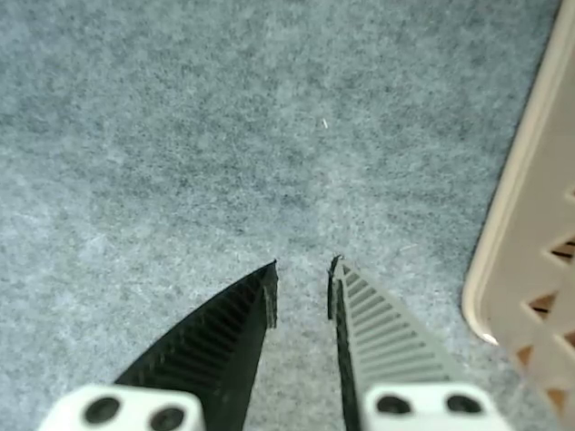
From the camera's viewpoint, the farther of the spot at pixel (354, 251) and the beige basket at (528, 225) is the spot at pixel (354, 251).
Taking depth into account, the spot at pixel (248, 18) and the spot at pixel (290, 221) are 0.061 m apart.
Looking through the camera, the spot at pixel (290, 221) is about 0.131 m away.
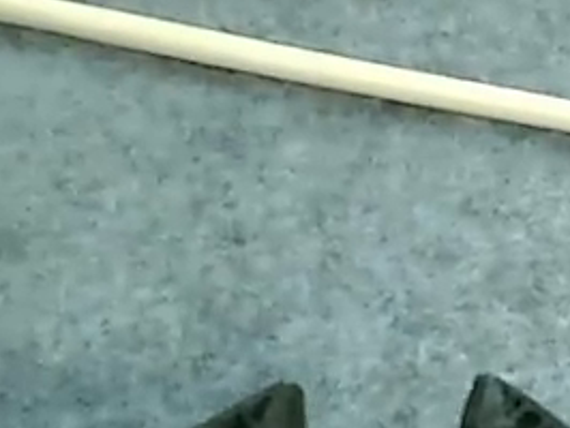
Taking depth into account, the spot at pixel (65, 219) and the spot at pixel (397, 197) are 0.055 m apart.
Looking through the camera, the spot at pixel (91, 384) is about 0.151 m away.
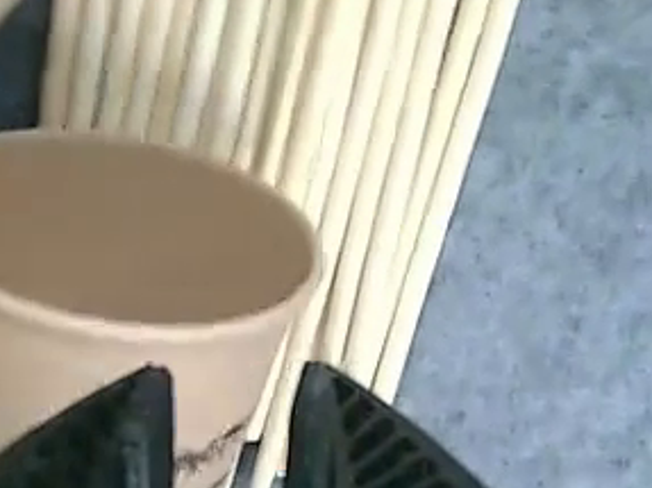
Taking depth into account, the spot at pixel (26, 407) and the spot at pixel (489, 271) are 0.118 m apart.
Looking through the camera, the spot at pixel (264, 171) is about 0.217 m away.
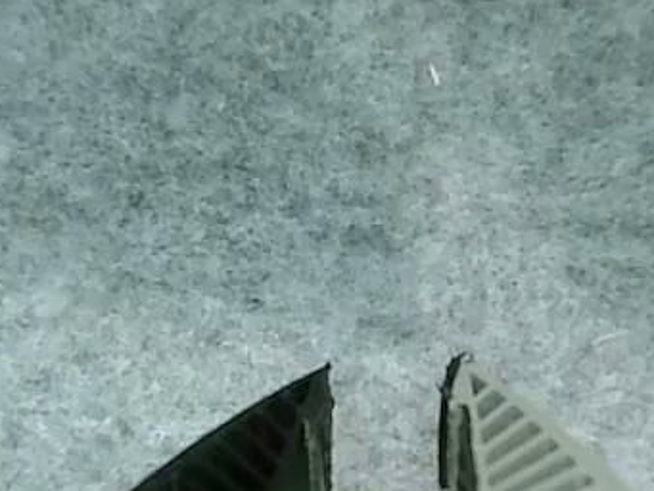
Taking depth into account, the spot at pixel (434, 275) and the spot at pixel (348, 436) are 0.030 m apart.
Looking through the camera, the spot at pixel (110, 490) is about 0.141 m away.
